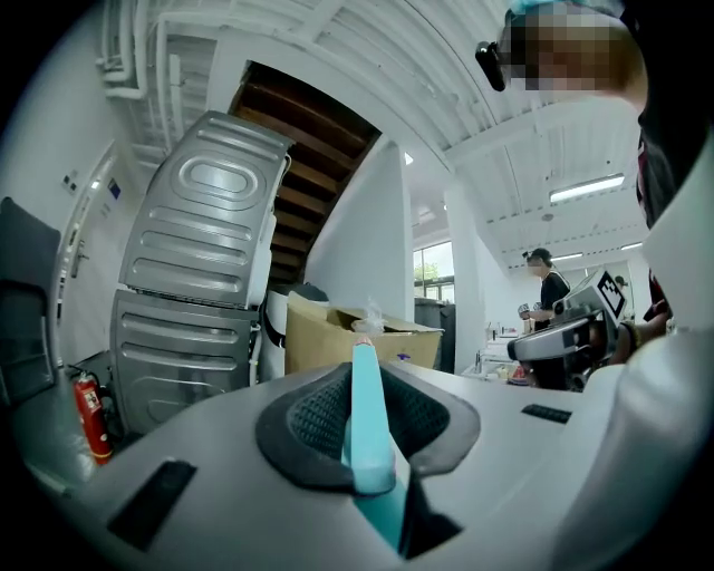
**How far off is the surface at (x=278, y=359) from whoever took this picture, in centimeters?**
107.0 centimeters.

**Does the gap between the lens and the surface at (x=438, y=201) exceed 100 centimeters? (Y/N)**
Y.

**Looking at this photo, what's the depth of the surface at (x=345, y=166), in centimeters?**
148.3 centimeters.

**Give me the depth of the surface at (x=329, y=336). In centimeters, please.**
48.5 centimeters.

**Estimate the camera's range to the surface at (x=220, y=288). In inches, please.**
18.9 inches.

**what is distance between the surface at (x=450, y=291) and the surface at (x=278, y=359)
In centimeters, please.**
341.0 centimeters.

